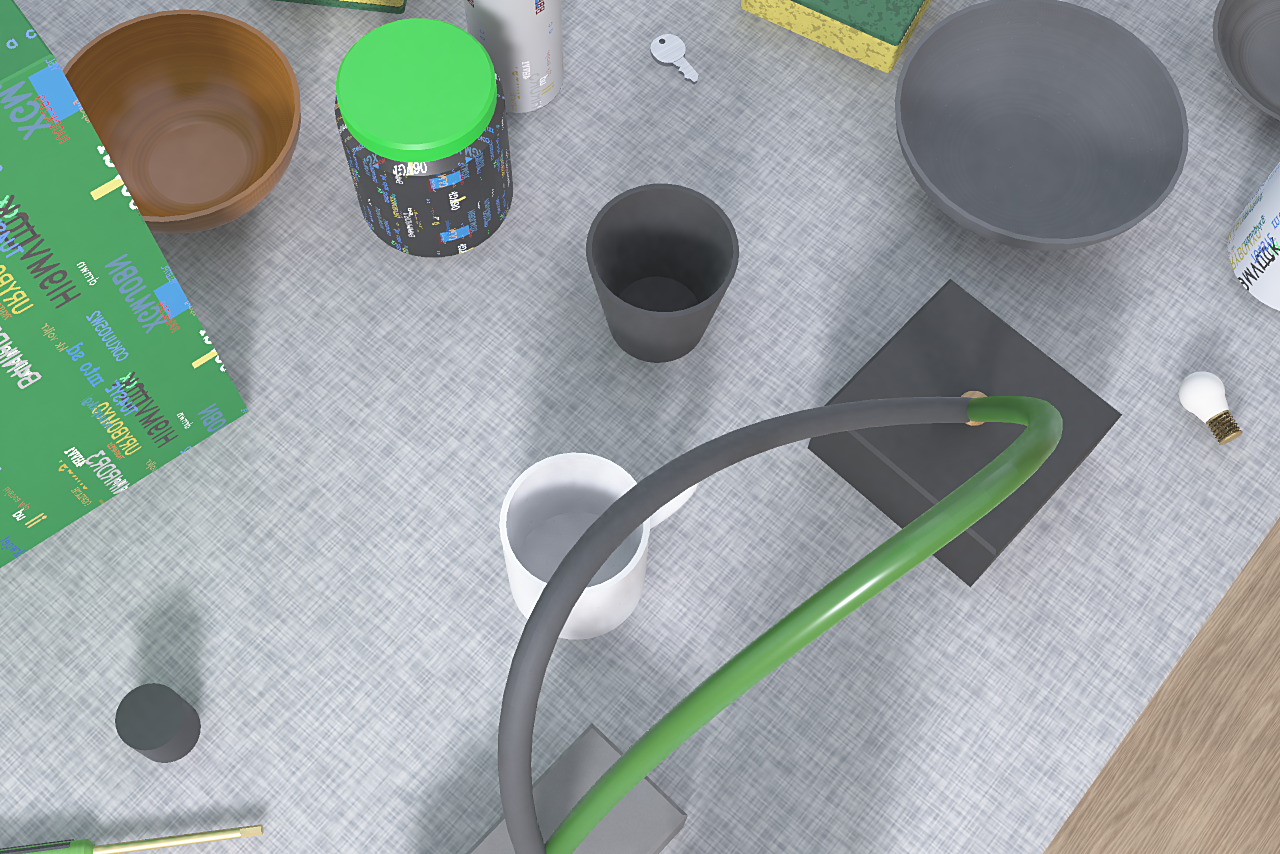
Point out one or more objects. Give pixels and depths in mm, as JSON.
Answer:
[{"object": "bulb", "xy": [1209, 404], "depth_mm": 782}, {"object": "cup", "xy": [661, 268], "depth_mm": 814}]

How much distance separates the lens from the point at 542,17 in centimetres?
79.0

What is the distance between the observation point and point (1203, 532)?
2.539 feet

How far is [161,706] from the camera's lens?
0.69 m

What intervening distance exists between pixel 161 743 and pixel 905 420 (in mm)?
379

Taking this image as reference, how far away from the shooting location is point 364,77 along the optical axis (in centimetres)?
74.1

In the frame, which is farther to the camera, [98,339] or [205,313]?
[205,313]

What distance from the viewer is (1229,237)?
2.740 ft

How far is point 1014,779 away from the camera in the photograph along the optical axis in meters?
0.72

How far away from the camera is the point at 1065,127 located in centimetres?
86.6

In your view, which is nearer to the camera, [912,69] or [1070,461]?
[1070,461]

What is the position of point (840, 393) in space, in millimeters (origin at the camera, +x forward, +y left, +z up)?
(738, -101, 17)

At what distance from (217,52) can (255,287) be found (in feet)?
0.46

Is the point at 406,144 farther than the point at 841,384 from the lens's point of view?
No

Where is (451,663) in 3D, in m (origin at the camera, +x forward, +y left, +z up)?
(0.736, 0.094, -0.118)

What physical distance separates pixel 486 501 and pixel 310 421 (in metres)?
0.10

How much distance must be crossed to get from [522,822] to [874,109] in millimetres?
487

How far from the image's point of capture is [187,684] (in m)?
0.73
